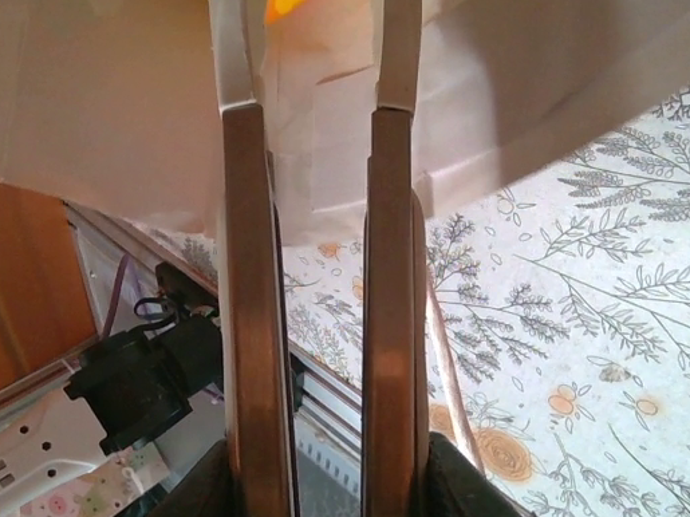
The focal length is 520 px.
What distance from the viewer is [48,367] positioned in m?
0.722

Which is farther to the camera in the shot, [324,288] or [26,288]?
[26,288]

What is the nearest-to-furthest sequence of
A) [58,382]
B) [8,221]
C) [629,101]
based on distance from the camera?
[629,101]
[8,221]
[58,382]

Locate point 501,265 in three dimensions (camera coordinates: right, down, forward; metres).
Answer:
(0.079, 0.004, 0.270)

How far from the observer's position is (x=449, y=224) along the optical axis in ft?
0.923

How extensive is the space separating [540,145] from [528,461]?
19.2cm

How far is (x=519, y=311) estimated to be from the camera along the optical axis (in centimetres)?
27.5

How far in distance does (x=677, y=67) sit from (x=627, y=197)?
0.166ft

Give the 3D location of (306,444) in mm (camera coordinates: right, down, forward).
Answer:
(-37, 174, 479)

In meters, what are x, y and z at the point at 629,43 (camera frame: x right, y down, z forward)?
(0.102, -0.077, 0.197)

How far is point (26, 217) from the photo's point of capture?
2.032 feet

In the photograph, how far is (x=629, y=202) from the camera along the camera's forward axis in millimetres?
219

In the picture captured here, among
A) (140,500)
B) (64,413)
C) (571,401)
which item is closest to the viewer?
(571,401)

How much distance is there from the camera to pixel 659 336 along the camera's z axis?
232 millimetres

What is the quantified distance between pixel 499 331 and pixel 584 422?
6.4 cm

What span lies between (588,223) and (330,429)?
0.946ft

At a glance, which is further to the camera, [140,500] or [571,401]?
[140,500]

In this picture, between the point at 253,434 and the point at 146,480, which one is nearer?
the point at 253,434

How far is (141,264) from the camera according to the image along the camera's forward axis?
22.05 inches

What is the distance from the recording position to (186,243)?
483 mm

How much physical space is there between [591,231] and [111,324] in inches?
23.76

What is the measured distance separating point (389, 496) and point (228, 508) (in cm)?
2.4

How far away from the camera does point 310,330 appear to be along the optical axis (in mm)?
409
